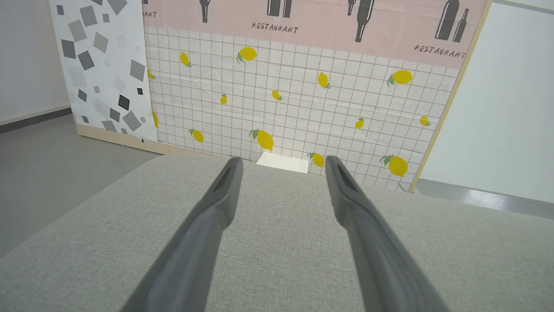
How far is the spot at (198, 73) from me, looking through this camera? 35.1 inches
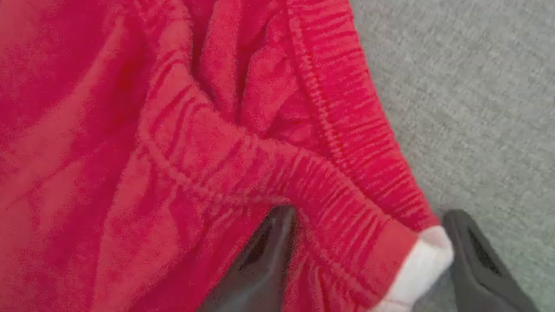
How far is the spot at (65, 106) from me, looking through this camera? 5.0 inches
